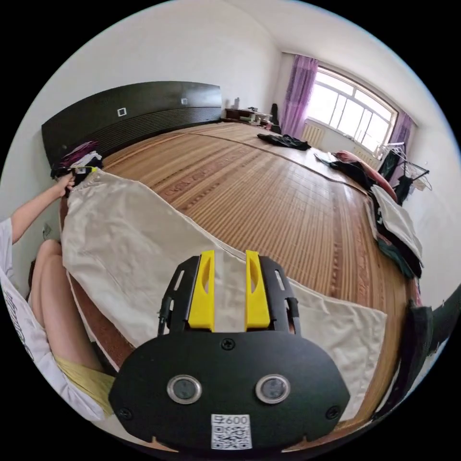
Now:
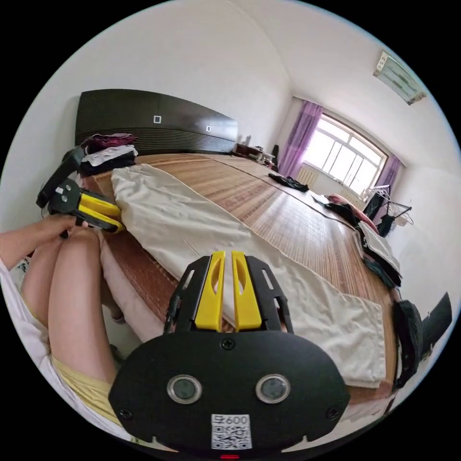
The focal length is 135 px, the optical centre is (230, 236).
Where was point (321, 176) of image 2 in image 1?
[329, 133]
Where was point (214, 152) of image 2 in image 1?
[198, 124]
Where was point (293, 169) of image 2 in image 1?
[297, 127]
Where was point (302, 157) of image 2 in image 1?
[305, 113]
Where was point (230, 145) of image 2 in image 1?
[217, 112]
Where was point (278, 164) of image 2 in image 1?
[279, 123]
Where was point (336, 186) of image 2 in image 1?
[347, 142]
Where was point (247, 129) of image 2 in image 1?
[233, 92]
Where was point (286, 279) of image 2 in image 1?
hidden
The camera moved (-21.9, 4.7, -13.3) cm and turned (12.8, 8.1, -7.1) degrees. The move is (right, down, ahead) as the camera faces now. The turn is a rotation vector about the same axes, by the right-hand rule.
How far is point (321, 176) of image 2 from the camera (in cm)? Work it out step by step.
Same point in image 1: (329, 133)
Lens distortion: too large to triangulate
Estimated depth ~ 296.9 cm
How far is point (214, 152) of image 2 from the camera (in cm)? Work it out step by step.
Same point in image 1: (198, 124)
Lens distortion: too large to triangulate
Estimated depth ~ 150.9 cm
